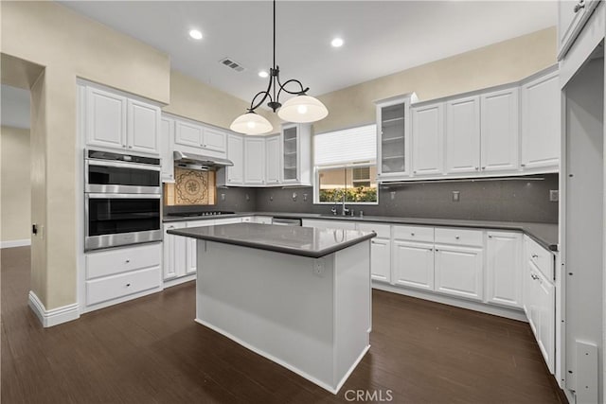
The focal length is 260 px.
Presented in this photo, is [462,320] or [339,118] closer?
[462,320]

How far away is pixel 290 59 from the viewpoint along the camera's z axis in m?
3.62

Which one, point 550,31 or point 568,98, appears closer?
point 568,98

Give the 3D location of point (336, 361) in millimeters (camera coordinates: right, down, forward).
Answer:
(219, 1044, 1698)

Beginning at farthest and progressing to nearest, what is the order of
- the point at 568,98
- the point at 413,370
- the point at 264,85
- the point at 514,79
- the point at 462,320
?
the point at 264,85 → the point at 514,79 → the point at 462,320 → the point at 413,370 → the point at 568,98

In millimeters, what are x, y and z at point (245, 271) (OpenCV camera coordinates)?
(-484, 584, 2199)

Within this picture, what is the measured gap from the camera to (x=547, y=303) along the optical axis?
5.72 feet

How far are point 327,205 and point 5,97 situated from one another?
6.15 m

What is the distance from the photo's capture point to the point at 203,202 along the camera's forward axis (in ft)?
15.6

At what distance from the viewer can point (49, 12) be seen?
8.35 feet

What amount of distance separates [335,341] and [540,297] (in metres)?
1.58

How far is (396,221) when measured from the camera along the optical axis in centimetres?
331

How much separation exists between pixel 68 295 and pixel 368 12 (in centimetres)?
428

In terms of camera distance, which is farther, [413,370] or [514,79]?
[514,79]

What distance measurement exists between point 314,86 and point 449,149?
244cm

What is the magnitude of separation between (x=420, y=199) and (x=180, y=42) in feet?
12.5

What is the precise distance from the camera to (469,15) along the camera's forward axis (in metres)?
2.75

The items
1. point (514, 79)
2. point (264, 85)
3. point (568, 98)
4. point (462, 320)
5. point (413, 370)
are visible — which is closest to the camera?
point (568, 98)

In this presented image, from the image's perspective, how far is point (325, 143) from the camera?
4.76 meters

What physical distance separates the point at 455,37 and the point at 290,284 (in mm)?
3439

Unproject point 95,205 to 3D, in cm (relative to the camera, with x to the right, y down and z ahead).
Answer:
(-230, 4, 288)

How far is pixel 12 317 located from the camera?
8.89ft

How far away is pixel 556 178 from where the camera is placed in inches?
112
